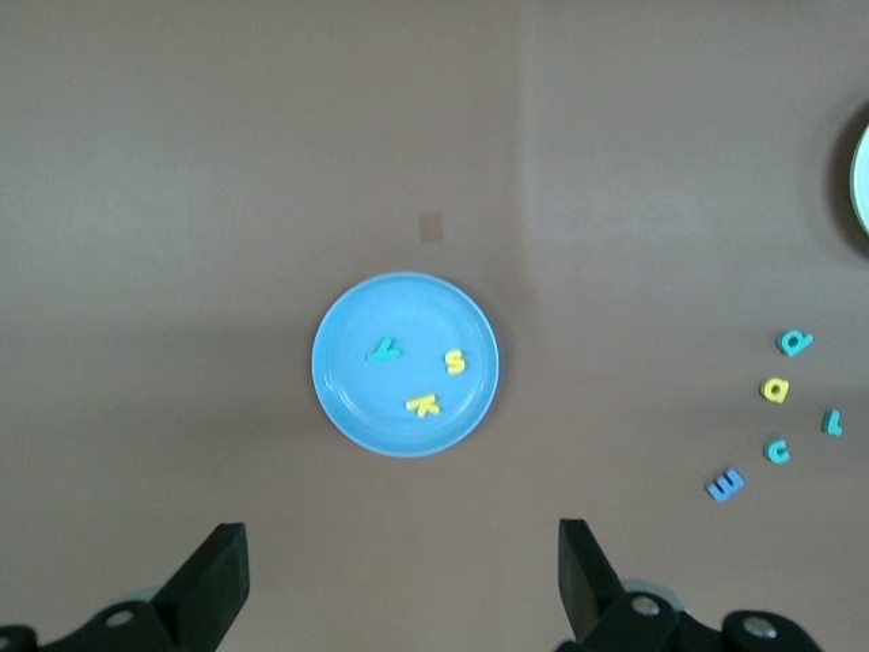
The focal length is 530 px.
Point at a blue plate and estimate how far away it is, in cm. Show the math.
Location: (405, 347)
Opposite edges: (312, 364), (498, 364)
Size in the image = 498 - 312 = 186 px
Physical size ≈ 19.8 cm
Distance from the camera = focal length × physical size / size in the image = 530 × 19.8 / 186 = 56.4 cm
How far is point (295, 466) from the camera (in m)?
0.597
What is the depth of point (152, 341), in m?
0.577
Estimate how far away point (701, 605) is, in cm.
61.9
